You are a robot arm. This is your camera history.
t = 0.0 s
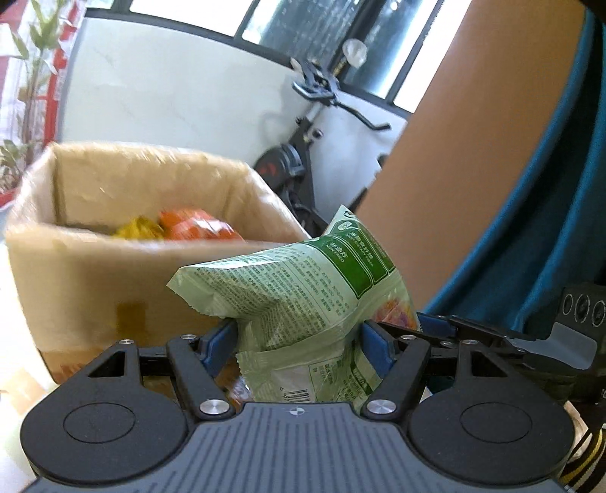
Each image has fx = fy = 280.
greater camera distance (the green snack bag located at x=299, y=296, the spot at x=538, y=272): spot at x=538, y=272
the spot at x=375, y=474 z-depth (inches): 1.5
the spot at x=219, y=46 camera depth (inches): 45.8
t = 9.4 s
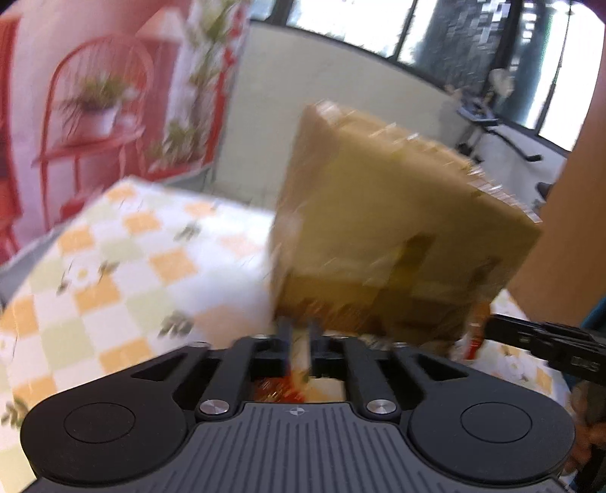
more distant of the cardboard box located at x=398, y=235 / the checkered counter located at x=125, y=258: checkered counter
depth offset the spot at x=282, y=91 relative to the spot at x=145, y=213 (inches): 37.9
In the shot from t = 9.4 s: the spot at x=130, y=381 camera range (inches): 2.5
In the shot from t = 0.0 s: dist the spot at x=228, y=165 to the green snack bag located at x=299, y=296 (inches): 12.8
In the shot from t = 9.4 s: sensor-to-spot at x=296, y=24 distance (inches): 48.5
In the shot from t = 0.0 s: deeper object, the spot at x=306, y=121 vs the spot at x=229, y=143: spot at x=229, y=143
